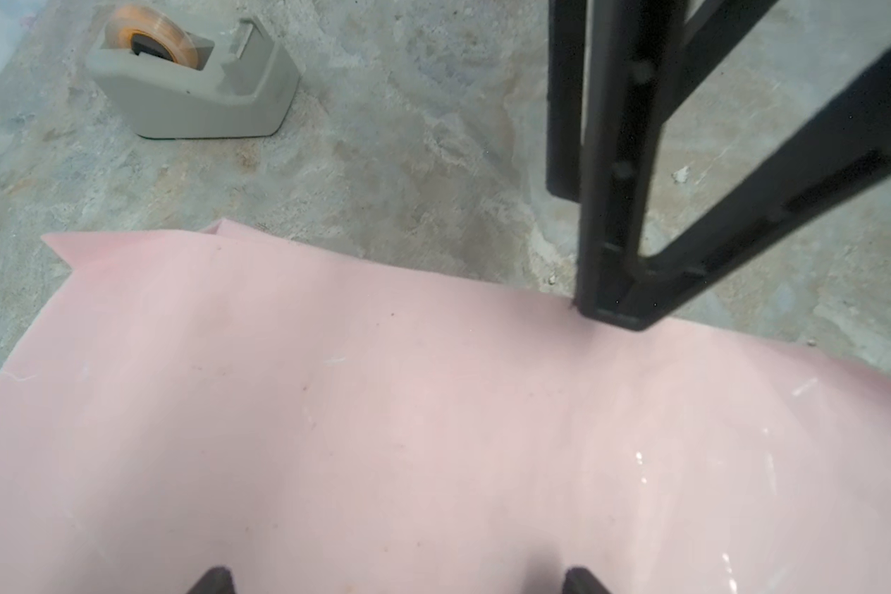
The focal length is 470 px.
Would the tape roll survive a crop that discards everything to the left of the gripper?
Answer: no
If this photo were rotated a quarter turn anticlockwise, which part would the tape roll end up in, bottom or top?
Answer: bottom
